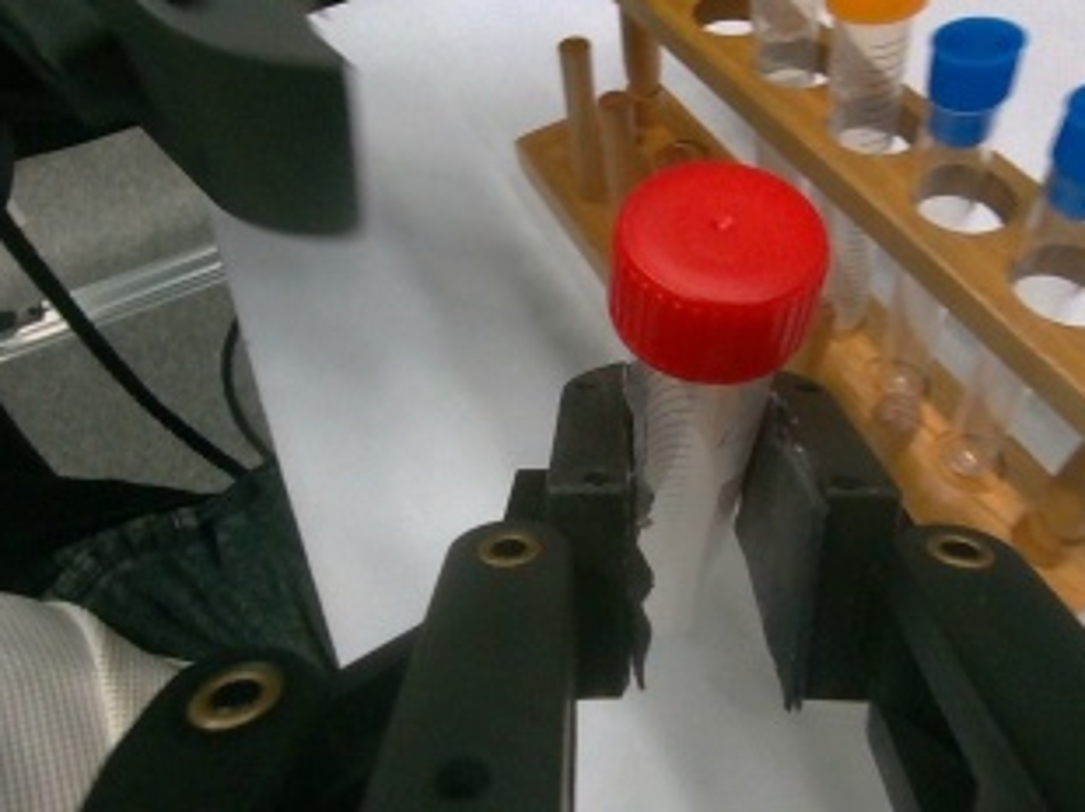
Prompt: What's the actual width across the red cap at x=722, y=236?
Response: Roughly 1.5 cm

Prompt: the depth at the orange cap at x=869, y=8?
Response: Roughly 15.1 cm

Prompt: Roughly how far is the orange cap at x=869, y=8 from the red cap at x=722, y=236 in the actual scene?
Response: Roughly 12.1 cm

